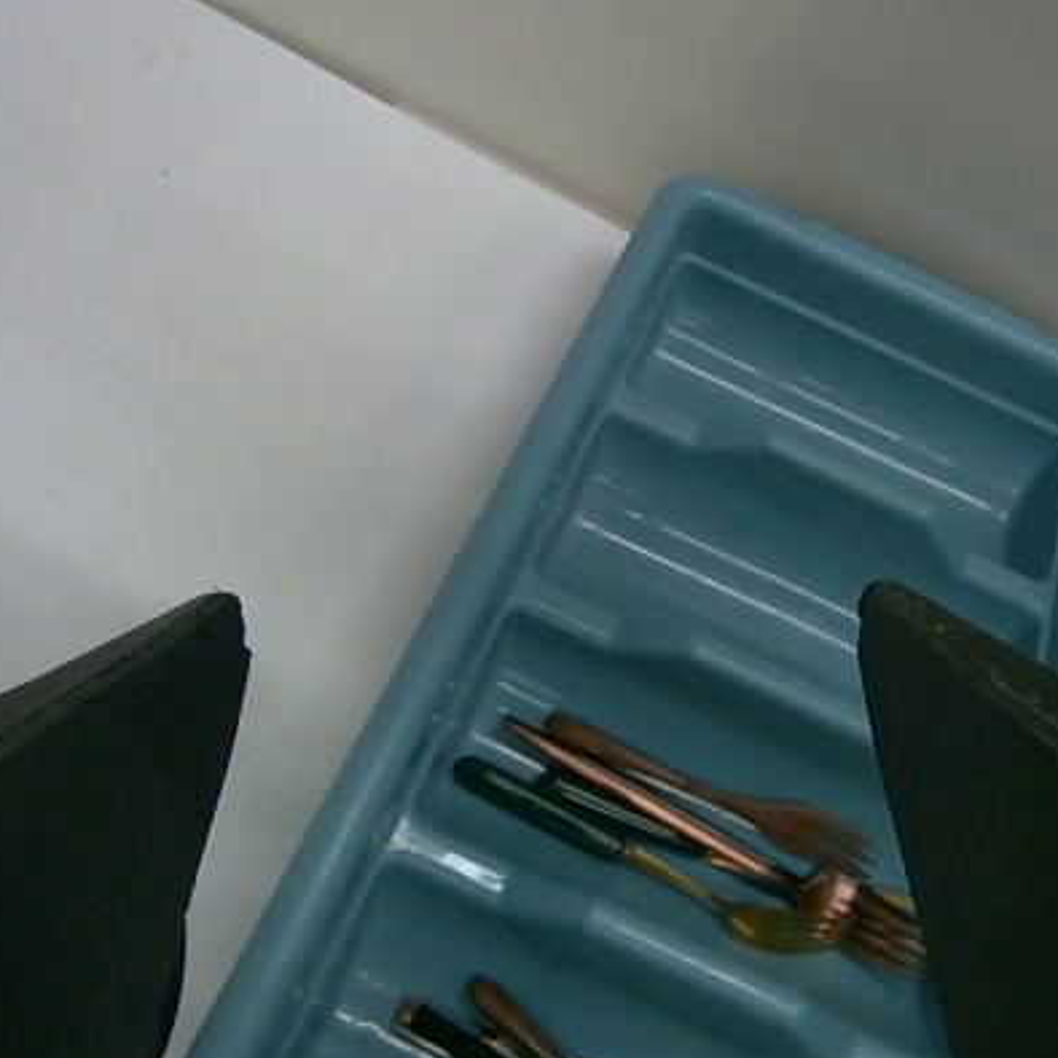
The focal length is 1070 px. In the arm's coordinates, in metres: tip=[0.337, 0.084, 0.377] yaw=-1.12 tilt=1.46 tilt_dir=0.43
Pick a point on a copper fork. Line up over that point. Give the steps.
Copper fork: pixel (793, 828)
Where the gripper would land: (389, 977)
Gap right in the picture ≈ 0.175 m
Gap up in the picture ≈ 0.066 m
Picture right, in the arm's axes = (cos(yaw), sin(yaw)) = (cos(-1.12), sin(-1.12)) = (0.436, -0.900)
Picture up, in the arm's axes = (-sin(yaw), cos(yaw)) = (0.900, 0.436)
Move = gap right × picture right + gap up × picture up = 0.175 × (0.436, -0.900) + 0.066 × (0.900, 0.436) = (0.136, -0.129) m
Goal = tip + move = (0.337, 0.084) + (0.136, -0.129) = (0.473, -0.045) m
Distance to move = √(0.136² + (-0.129)²) = 0.187 m
Lined up before moving (within 0.02 m)? 0.187 ≥ 0.02, so no
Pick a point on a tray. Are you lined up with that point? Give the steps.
Tray: pixel (817, 482)
Where the gripper would land: (389, 977)
Gap right in the picture ≈ 0.181 m
Gap up in the picture ≈ 0.219 m
Picture right, in the arm's axes = (cos(yaw), sin(yaw)) = (cos(-1.12), sin(-1.12)) = (0.436, -0.900)
Picture up, in the arm's axes = (-sin(yaw), cos(yaw)) = (0.900, 0.436)
Move = gap right × picture right + gap up × picture up = 0.181 × (0.436, -0.900) + 0.219 × (0.900, 0.436) = (0.276, -0.067) m
Goal = tip + move = (0.337, 0.084) + (0.276, -0.067) = (0.613, 0.017) m
Distance to move = √(0.276² + (-0.067)²) = 0.284 m
Lined up (within 0.02 m)? 0.284 ≥ 0.02, so no
